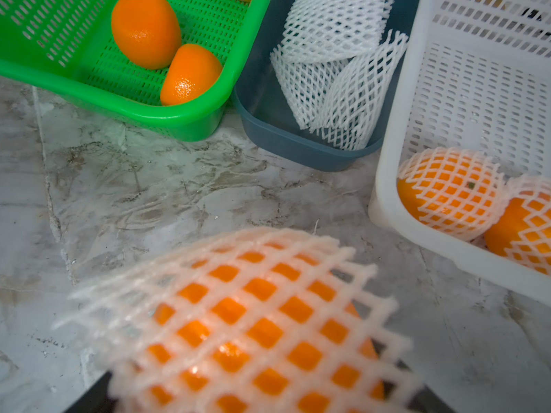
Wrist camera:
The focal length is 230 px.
**Question:** Would lifting the bare orange at 145,23 straight up in the picture leave it on the right side of the image?
**Answer:** No.

**Question:** Would a gripper nudging the green basket at 44,43 straight to the image's closest side edge push it left or right?
**Answer:** Left.

